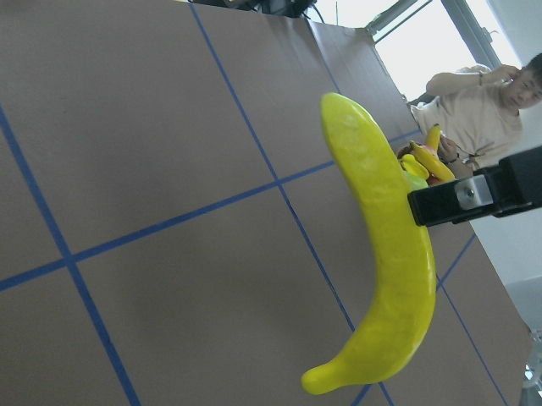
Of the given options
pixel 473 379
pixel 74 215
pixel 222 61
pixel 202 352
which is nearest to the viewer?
pixel 74 215

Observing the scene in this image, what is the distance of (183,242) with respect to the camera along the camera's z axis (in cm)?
54.9

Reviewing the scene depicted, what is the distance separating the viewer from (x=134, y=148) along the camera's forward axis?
1.824ft

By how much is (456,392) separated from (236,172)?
69.6 cm

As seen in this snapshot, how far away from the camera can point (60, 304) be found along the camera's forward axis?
0.416 metres

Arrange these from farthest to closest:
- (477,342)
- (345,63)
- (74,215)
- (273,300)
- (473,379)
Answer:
(345,63) > (477,342) > (473,379) > (273,300) > (74,215)

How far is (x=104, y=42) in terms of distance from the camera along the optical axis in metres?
0.593

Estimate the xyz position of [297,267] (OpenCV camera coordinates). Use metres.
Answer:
(0.046, 0.110, 0.683)

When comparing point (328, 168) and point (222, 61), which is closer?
point (222, 61)

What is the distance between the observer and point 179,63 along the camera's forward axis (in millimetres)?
687

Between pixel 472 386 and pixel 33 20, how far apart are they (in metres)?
1.121

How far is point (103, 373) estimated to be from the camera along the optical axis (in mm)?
418

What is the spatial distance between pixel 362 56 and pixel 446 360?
0.930m

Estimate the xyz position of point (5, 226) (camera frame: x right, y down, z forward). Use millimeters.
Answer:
(-278, 23, 410)

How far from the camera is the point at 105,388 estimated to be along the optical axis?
0.413 metres

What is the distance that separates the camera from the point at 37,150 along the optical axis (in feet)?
1.521

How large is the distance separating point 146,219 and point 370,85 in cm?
93.7

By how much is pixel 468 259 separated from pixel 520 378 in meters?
0.361

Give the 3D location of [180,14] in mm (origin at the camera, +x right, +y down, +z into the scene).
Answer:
(-170, -358, 739)

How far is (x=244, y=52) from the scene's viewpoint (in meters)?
0.833

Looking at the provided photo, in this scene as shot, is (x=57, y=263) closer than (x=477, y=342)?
Yes

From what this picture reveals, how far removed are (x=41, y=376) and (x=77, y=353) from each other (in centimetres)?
3.7

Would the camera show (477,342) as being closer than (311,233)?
No
